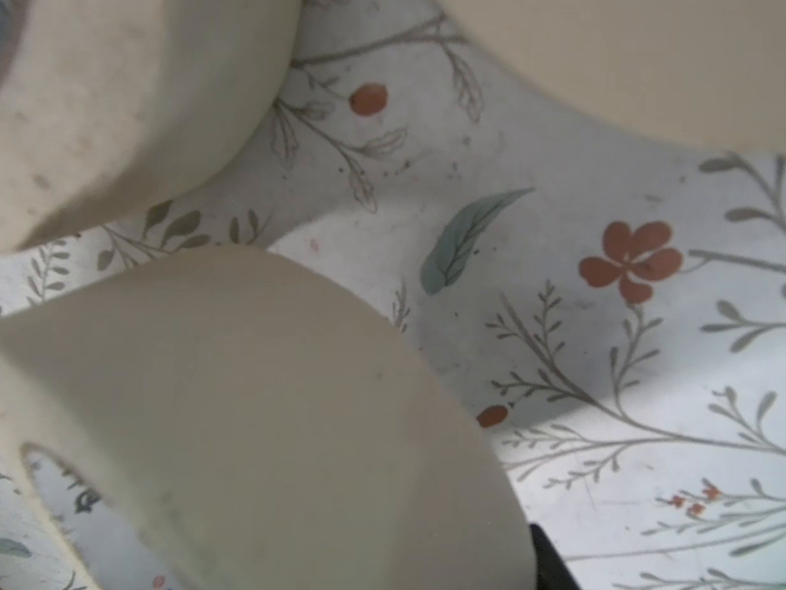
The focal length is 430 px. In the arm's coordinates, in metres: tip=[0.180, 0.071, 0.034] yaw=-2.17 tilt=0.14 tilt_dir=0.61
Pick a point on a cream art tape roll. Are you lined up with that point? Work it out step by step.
Cream art tape roll: pixel (7, 149)
Going straight down, the gripper lands at: (459, 445)
Offset right in the picture ≈ -0.069 m
Offset up in the picture ≈ 0.078 m
Picture right, in the arm's axes = (cos(yaw), sin(yaw)) = (cos(-2.17), sin(-2.17)) = (-0.564, -0.826)
Picture up, in the arm's axes = (-sin(yaw), cos(yaw)) = (0.826, -0.564)
Move = offset right × picture right + offset up × picture up = -0.069 × (-0.564, -0.826) + 0.078 × (0.826, -0.564) = (0.103, 0.013) m
Target = tip + move = (0.180, 0.071) + (0.103, 0.013) = (0.283, 0.084) m
Length of the move = √(0.103² + 0.013²) = 0.104 m
Lined up (within 0.02 m)? 0.104 ≥ 0.02, so no
